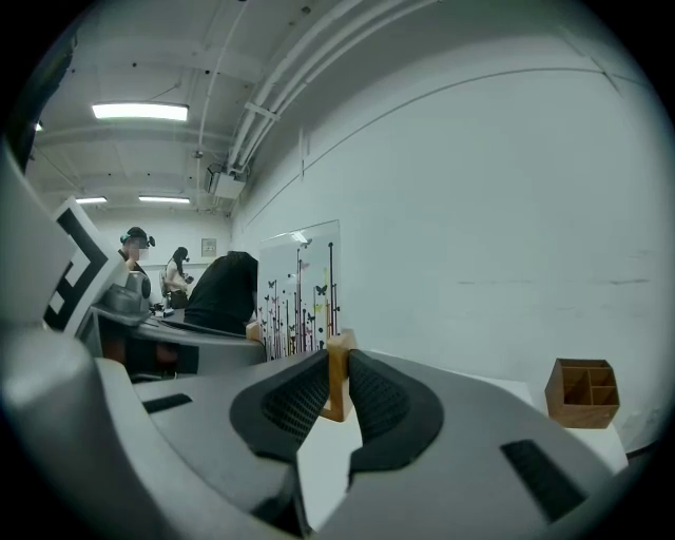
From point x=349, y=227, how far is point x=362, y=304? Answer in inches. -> 20.3 in
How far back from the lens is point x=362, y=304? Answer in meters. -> 0.997 m
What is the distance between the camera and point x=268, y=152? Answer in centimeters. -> 220.2 cm
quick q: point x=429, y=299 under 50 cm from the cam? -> No
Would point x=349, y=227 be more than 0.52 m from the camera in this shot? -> Yes
